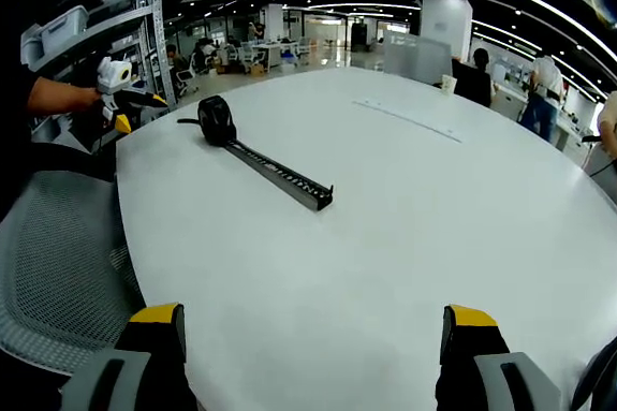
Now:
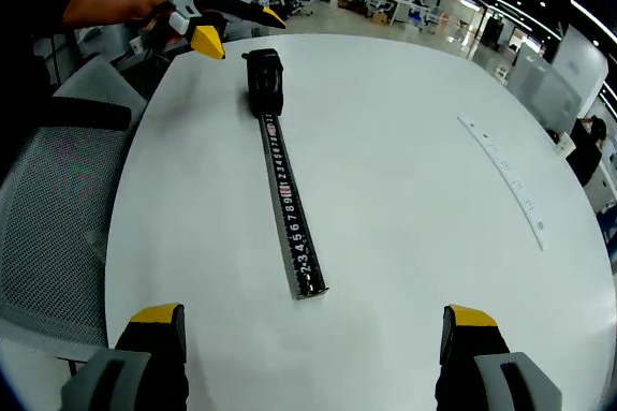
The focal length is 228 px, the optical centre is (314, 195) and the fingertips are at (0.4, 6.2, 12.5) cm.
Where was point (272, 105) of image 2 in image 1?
[228, 135]
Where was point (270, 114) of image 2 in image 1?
[231, 139]
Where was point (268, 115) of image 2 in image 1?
[230, 140]
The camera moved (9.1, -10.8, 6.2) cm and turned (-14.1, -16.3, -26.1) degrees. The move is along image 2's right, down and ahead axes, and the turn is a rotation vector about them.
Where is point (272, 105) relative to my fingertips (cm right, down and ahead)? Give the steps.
Match in image 1: (228, 135)
Lens distortion: small
Corrected for the turn = (228, 135) rotated by (14.1, 16.3, 26.1) degrees = (339, 55)
Shift in x = 339 - 272 = 67 px
Pixels from centre = 339 - 314 = 25 px
Depth = (focal length · move right - pixels from centre · move ahead) / shift = (228 · 9.1 - 25 · 6.2) / 67 = (2074.8 - 155) / 67 = 1919.8 / 67 = 28.7 cm
Right of the camera ≈ -5.8 cm
Down from the camera ≈ -12.2 cm
From the fingertips = (right, down, depth) - fingertips = (-5.8, -12.2, 28.7) - (0.4, 6.2, 12.5) = (-6.2, -18.4, 16.2) cm
Would the fingertips close on that exact spot? no
